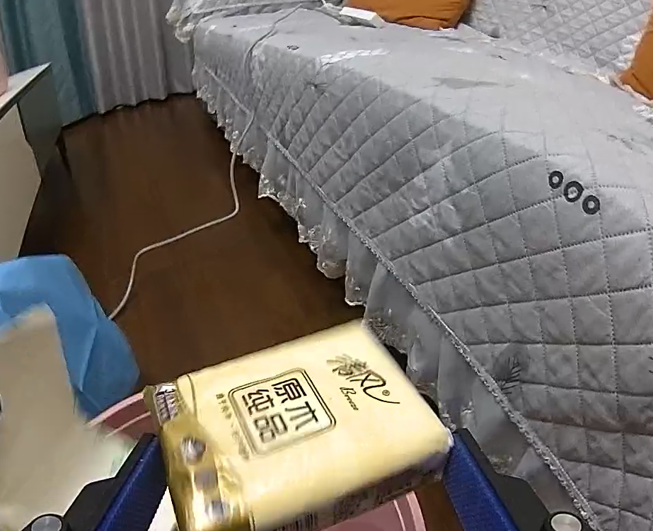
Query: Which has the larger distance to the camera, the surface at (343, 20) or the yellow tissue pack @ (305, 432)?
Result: the surface at (343, 20)
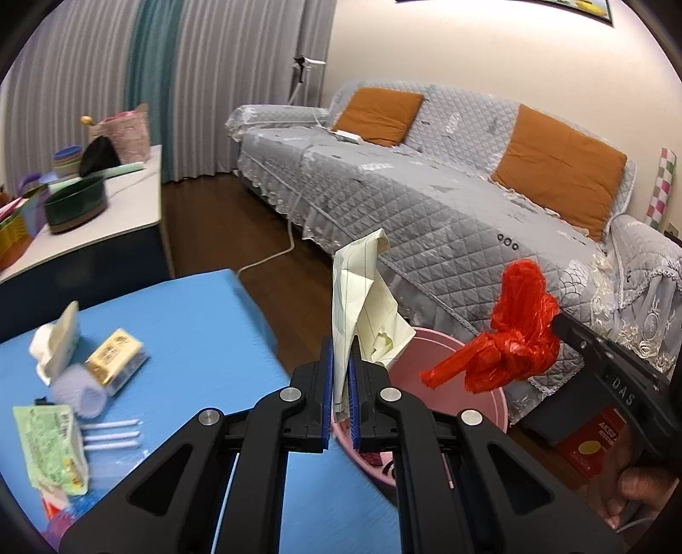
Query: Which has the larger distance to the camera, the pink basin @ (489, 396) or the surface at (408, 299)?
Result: the surface at (408, 299)
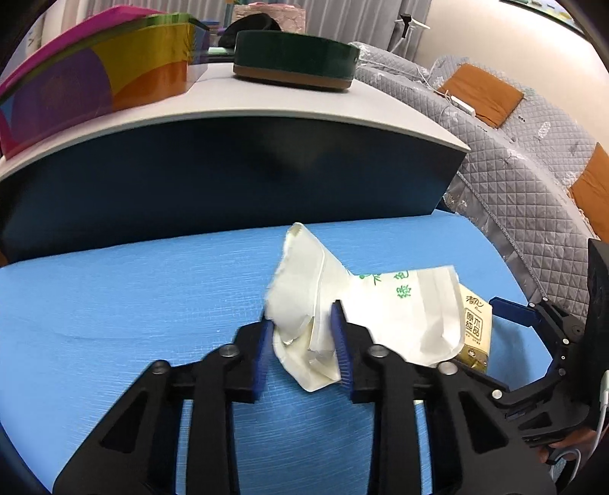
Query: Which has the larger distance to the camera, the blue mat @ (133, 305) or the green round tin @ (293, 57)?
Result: the green round tin
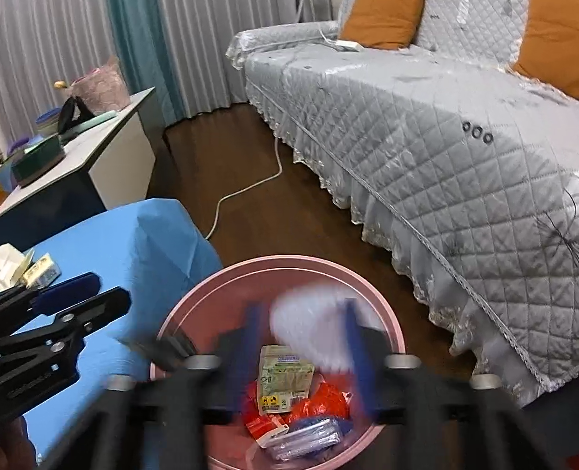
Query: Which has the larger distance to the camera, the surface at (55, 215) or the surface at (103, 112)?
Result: the surface at (103, 112)
